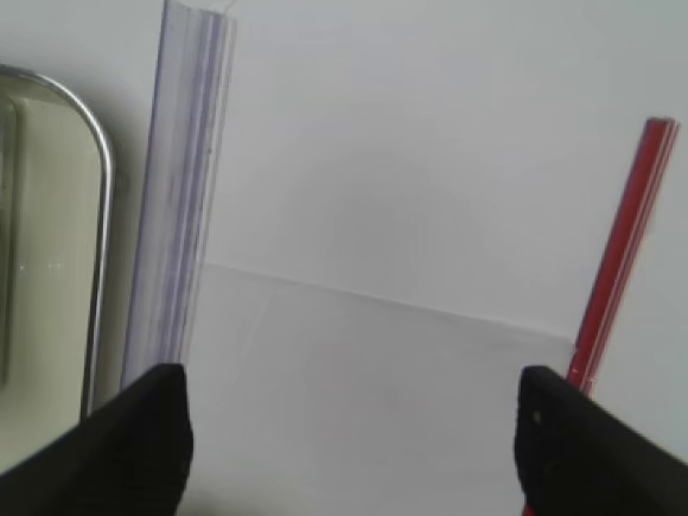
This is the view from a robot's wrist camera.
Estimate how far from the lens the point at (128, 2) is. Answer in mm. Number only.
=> 205
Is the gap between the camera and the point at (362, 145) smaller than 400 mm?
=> yes
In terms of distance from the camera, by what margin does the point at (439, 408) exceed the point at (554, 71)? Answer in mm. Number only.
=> 34
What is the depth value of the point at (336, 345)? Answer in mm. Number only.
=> 235
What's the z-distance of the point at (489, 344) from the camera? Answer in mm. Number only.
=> 232
